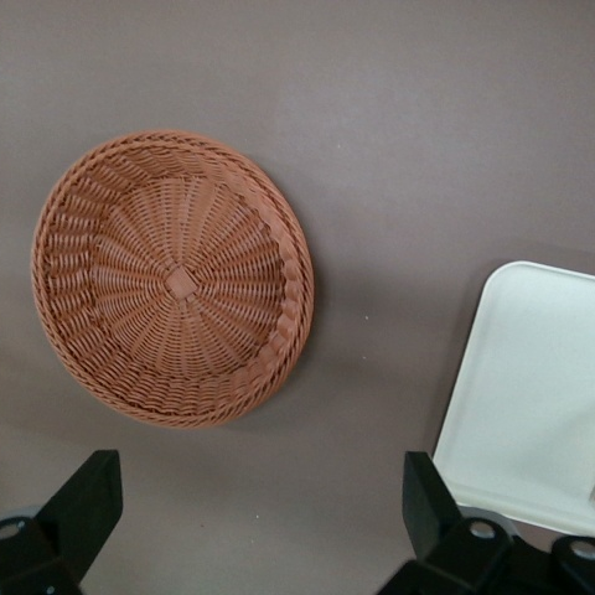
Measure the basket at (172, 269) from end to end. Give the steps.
Actual size ≈ 28.9 cm
Endpoints: (172, 130), (172, 425)
Apparent size = 425 − 130 = 295 px
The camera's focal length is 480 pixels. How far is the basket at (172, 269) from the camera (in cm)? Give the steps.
Distance from the camera = focal length × actual size / apparent size = 480 × 28.9 / 295 = 47.0 cm
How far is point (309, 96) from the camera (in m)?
0.46
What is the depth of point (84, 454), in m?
0.59
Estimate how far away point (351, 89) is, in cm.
45.4
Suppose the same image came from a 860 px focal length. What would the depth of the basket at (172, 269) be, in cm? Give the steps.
Distance from the camera = focal length × actual size / apparent size = 860 × 28.9 / 295 = 84.3 cm
